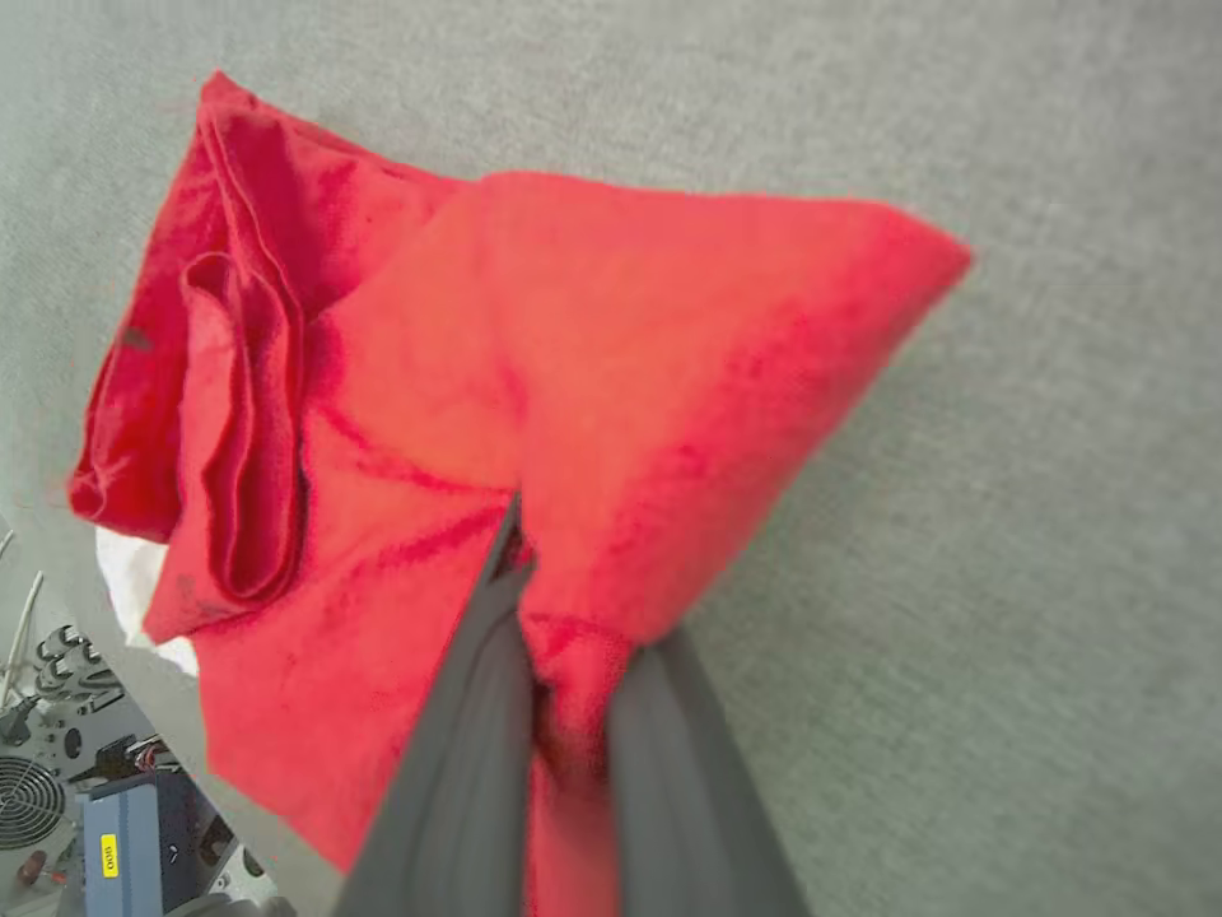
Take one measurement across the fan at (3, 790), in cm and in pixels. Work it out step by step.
Physical span ≈ 10.0 cm
Edge pixels: (3, 755), (3, 850)
Apparent span = 850 - 755 = 95 px
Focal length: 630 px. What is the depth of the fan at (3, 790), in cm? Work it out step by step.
Depth = focal length × physical span / apparent span = 630 × 10.0 / 95 = 66.3 cm
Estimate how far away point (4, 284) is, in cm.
29.5
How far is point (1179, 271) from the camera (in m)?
0.12
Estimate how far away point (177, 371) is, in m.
0.17
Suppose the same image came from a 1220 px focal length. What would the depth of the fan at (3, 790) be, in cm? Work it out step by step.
Depth = focal length × physical span / apparent span = 1220 × 10.0 / 95 = 128.4 cm
